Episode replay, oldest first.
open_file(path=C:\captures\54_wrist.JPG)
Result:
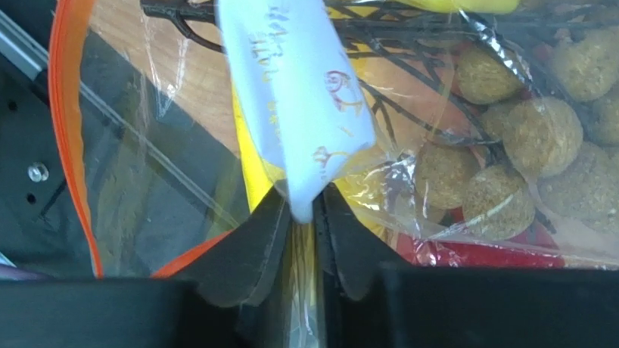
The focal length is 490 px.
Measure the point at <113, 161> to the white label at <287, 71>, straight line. 8.4 in
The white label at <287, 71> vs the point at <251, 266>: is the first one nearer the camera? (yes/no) no
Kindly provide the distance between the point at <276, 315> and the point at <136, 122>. 9.0 in
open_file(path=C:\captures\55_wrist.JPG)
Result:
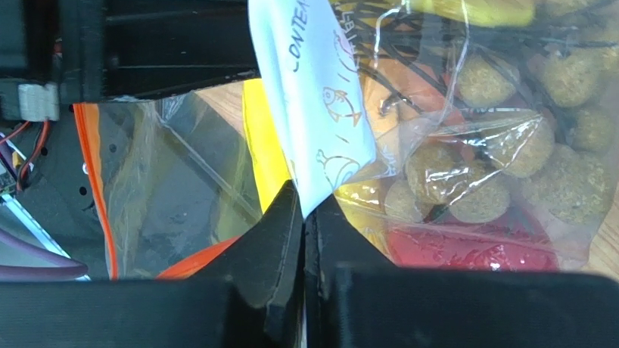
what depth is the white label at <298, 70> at 4.2 in
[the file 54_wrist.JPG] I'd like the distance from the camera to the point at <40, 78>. 11.1 in
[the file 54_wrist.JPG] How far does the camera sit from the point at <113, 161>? 11.4 in
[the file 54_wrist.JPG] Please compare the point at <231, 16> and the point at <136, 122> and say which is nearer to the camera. the point at <231, 16>
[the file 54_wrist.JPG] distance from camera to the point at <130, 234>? 11.7 in
